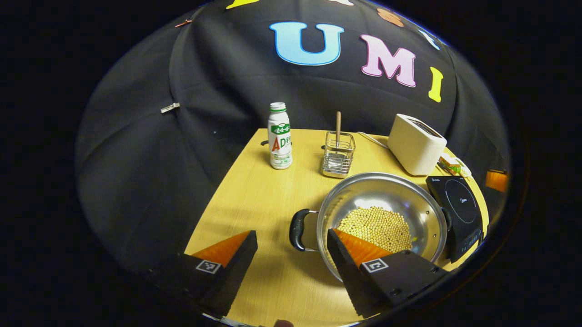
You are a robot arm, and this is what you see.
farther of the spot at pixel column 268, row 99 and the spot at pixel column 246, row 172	spot at pixel column 268, row 99
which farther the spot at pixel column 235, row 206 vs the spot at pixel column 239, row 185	spot at pixel column 239, row 185
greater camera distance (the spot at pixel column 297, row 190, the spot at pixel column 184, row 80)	spot at pixel column 184, row 80
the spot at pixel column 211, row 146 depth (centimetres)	70
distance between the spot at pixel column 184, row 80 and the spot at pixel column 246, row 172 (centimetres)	65
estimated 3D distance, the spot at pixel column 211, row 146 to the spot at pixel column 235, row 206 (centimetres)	55
